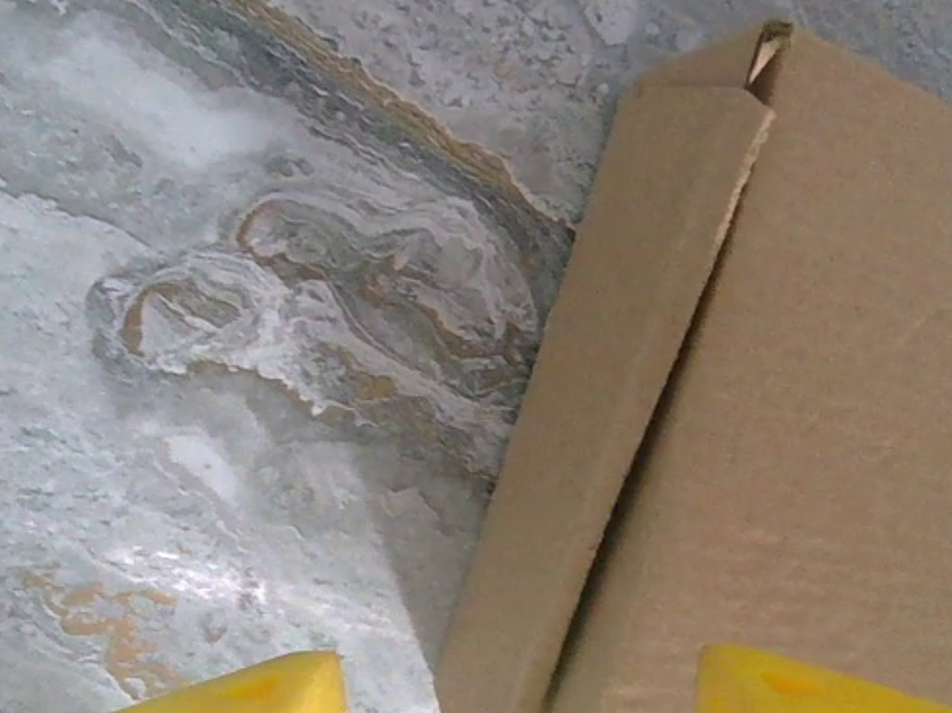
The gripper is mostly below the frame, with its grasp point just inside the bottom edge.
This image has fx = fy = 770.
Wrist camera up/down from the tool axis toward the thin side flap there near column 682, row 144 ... up
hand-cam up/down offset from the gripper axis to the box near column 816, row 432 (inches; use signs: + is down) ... -0.4
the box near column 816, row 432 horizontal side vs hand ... right
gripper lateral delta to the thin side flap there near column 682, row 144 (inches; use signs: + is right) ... +1.0
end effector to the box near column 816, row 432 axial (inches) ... 1.8
